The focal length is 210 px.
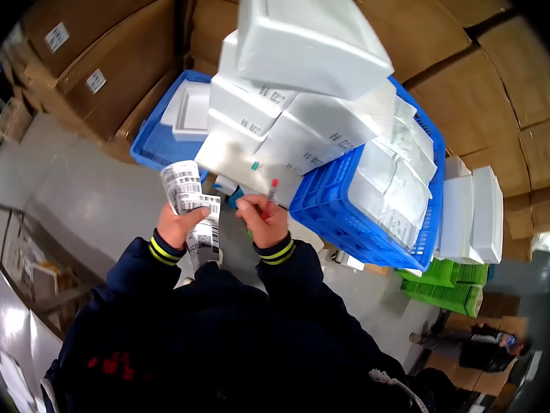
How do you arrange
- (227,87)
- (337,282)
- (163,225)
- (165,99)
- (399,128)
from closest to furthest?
(163,225) → (227,87) → (399,128) → (165,99) → (337,282)

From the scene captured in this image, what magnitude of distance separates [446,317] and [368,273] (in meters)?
1.623

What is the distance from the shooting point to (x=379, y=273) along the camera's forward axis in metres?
1.624

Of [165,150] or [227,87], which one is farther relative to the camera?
[165,150]

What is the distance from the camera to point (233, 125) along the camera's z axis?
542mm

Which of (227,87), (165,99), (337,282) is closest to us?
(227,87)

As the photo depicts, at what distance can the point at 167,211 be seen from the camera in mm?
299

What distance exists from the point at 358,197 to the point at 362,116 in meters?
0.226

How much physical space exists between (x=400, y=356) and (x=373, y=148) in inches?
88.77

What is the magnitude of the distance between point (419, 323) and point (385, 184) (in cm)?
223.5

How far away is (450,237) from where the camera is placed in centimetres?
53.8

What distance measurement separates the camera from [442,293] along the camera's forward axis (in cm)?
123.9

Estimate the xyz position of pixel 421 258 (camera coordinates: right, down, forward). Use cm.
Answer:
(45.1, 15.2, 51.8)

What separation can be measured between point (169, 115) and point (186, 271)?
91.7 cm

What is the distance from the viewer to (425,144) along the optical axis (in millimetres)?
625

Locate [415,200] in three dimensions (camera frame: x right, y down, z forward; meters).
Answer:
(0.439, -0.025, 0.553)

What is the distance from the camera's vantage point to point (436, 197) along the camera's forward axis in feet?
1.952

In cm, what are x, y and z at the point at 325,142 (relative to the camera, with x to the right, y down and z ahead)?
(12.0, -15.2, 47.9)

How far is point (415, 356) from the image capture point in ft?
4.972

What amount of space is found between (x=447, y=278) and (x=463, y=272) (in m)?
0.189

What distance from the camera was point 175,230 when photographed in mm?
289

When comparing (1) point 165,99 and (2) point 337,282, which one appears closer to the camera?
(1) point 165,99

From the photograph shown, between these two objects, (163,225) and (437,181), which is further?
(437,181)
